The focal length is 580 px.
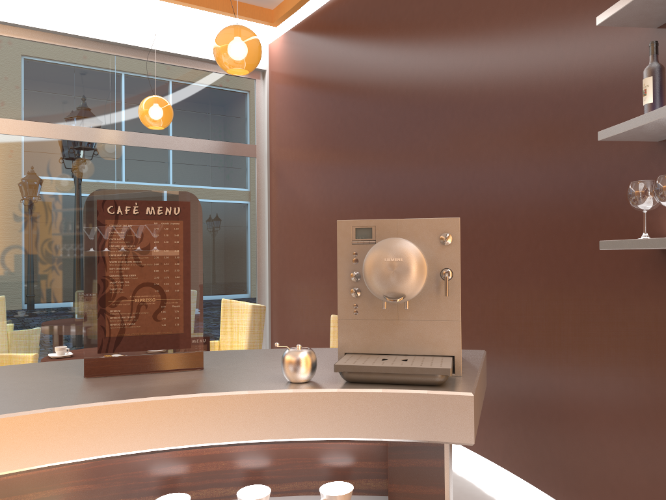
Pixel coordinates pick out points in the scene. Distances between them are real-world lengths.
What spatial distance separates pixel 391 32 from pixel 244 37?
162cm

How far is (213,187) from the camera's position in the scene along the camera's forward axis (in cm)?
634

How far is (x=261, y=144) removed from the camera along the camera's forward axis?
6653 mm

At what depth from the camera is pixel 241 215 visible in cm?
652

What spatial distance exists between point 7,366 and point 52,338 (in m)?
4.50

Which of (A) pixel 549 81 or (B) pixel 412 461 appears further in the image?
(A) pixel 549 81

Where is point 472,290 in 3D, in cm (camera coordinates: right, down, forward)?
(89, 26, 370)

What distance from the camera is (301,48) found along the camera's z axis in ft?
19.6

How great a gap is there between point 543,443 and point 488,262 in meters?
1.08

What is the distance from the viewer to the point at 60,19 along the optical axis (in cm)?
546

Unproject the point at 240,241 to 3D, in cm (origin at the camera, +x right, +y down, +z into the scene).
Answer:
(-104, -10, 650)

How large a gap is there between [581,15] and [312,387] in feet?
8.02

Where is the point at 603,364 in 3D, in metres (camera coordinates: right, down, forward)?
(1.22, 0.52, 2.61)

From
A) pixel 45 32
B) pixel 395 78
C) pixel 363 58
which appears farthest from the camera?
pixel 45 32

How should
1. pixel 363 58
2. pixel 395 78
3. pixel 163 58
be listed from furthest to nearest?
pixel 163 58 > pixel 363 58 > pixel 395 78

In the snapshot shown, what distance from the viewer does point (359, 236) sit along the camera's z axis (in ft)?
4.21

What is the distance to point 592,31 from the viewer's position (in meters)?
2.66

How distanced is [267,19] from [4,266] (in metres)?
3.58

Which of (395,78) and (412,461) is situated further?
(395,78)

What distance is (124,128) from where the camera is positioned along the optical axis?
5838 millimetres

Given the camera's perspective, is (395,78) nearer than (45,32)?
Yes

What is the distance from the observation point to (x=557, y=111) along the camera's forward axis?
2930mm

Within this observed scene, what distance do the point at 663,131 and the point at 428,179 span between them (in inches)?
85.0
